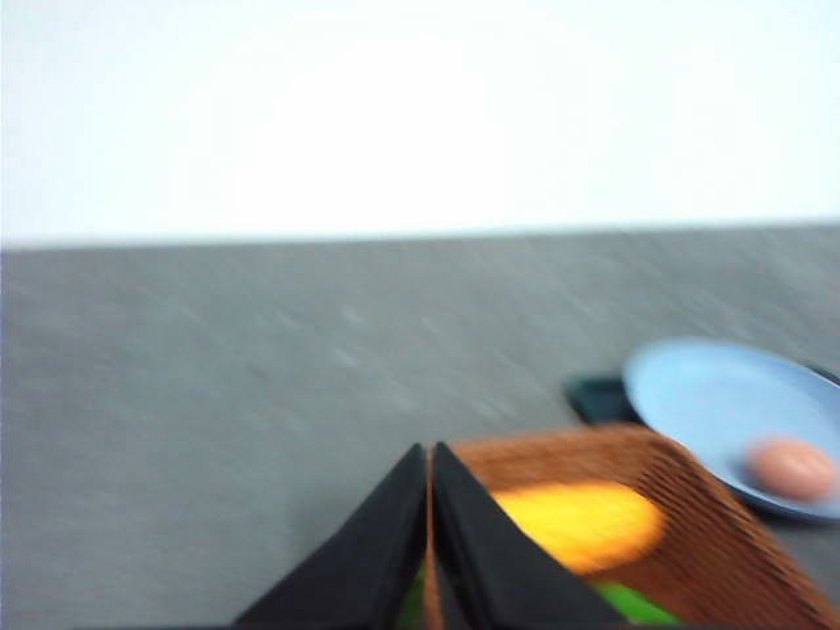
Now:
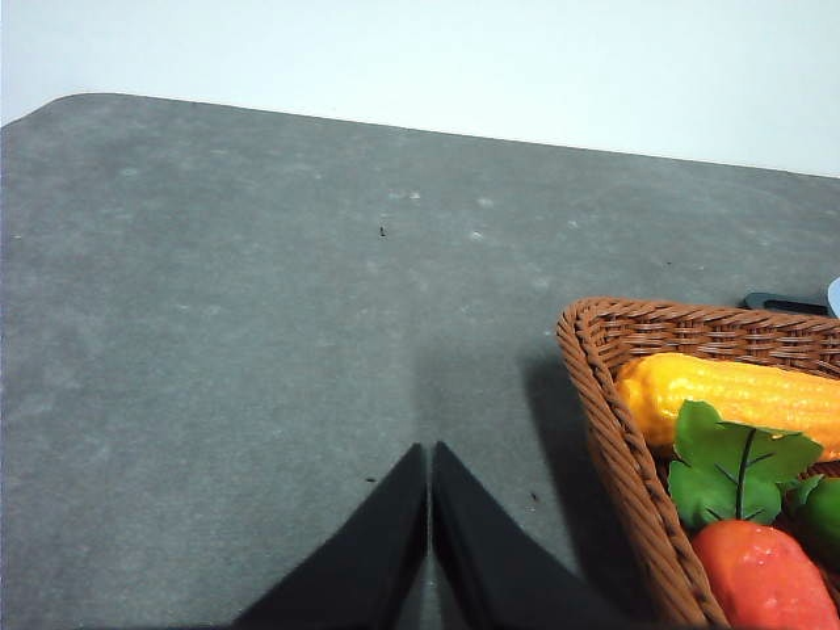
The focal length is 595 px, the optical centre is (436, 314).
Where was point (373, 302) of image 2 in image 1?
[254, 456]
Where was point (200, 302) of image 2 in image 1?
[96, 492]
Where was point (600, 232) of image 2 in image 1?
[456, 333]
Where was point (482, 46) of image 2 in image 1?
[337, 164]
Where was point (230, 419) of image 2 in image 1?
[134, 613]
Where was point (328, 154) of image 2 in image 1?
[206, 287]
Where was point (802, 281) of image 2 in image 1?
[621, 353]
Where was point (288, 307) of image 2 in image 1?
[177, 480]
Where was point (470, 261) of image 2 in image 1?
[341, 391]
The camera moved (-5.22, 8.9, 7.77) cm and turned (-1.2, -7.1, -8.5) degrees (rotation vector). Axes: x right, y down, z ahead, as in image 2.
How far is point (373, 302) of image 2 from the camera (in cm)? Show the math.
In image 1: (254, 456)
Lens distortion: small
Corrected for the turn = (254, 456) rotated by (1.2, 7.1, 8.5) degrees = (315, 417)
Shift in y = 417 − 302 = 115 px
Pixels from centre = 417 − 314 = 103 px
Depth = (focal length × move down − pixels from centre × move ahead) ÷ shift = (595 × 8.9 − 103 × 7.77) ÷ 115 = (5295.5 − 800.31) ÷ 115 = 4495.19 ÷ 115 = 39.1 cm
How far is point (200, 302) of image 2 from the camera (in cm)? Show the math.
In image 1: (96, 492)
Lens distortion: small
Corrected for the turn = (96, 492) rotated by (1.2, 7.1, 8.5) degrees = (169, 425)
Shift in y = 425 − 302 = 123 px
Pixels from centre = 425 − 314 = 111 px
Depth = (focal length × move down − pixels from centre × move ahead) ÷ shift = (595 × 8.9 − 111 × 7.77) ÷ 123 = (5295.5 − 862.47) ÷ 123 = 4433.03 ÷ 123 = 36.0 cm
